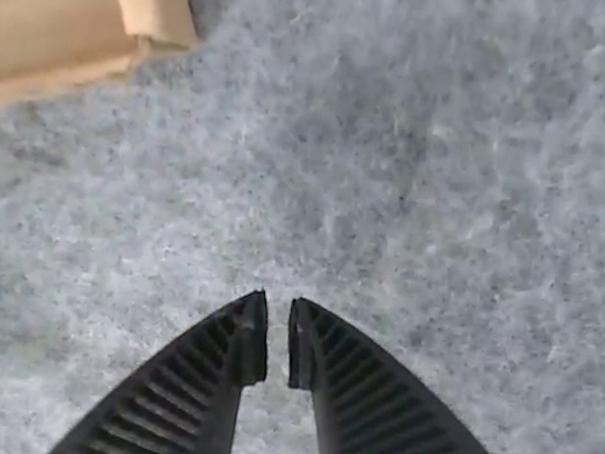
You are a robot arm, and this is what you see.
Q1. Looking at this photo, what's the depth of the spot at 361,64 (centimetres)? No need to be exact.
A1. 13 cm

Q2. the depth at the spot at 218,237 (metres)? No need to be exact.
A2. 0.14 m

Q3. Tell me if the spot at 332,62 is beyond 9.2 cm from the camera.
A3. Yep

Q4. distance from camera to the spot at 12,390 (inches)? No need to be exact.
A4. 6 in

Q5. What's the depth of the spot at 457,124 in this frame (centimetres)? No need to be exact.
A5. 13 cm

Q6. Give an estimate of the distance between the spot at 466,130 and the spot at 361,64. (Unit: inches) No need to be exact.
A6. 1 in

